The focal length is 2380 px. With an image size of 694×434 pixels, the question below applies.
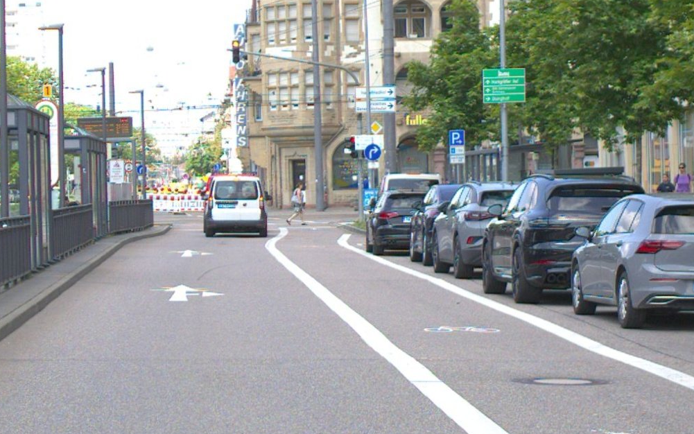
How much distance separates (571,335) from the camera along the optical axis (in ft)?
81.6

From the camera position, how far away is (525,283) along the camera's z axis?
3336 cm

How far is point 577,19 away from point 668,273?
25.8 meters

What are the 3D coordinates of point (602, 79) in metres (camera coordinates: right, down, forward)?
(5.45, -2.92, 51.03)

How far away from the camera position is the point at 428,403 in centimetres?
1678

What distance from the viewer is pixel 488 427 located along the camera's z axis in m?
15.2

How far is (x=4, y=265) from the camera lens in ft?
91.4

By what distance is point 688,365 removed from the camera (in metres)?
20.6

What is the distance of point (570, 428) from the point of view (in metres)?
15.2

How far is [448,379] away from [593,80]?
32354 mm

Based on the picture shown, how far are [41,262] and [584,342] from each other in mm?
11849

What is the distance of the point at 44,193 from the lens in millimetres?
35808

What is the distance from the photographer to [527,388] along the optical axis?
18.3 meters

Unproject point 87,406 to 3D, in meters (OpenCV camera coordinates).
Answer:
(-1.80, 1.31, 16.44)

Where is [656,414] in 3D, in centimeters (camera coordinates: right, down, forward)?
(210, 133, 1625)
